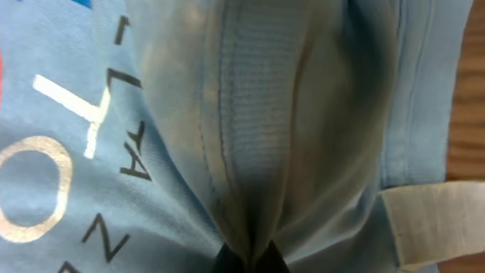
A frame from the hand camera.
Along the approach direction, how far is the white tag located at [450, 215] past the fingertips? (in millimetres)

37 mm

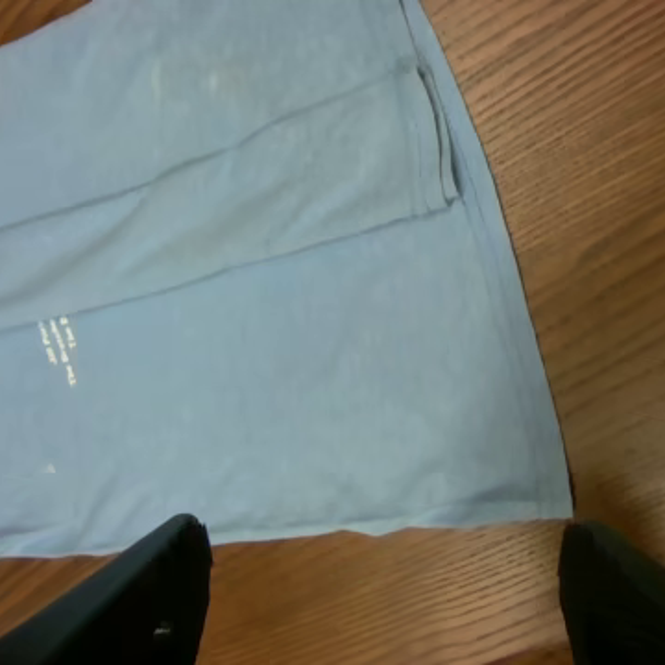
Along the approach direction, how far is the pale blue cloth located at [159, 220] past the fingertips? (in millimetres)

235 mm

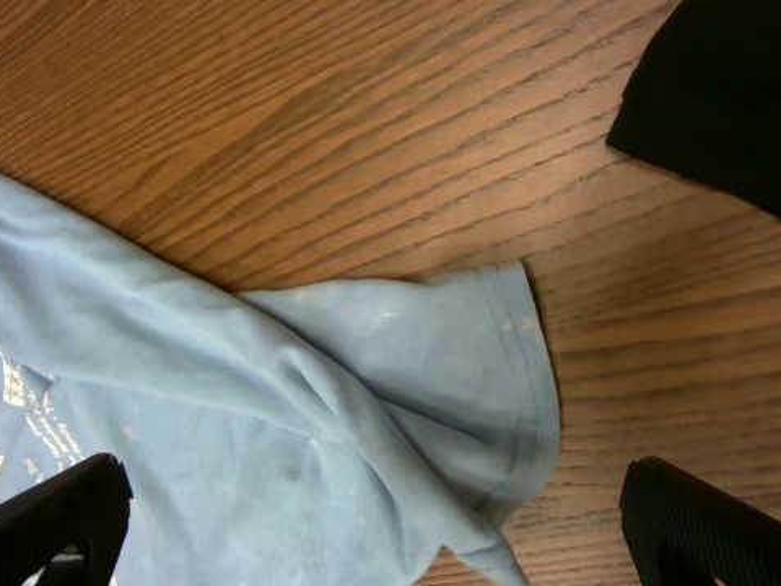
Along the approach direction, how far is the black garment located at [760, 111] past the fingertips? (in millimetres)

92 mm

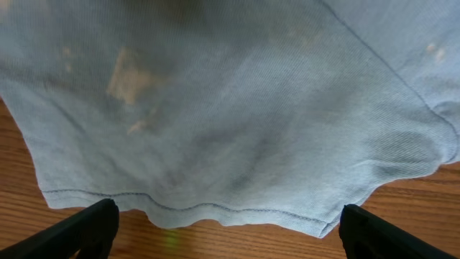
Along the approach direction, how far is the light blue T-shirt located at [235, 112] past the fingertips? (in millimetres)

39 mm

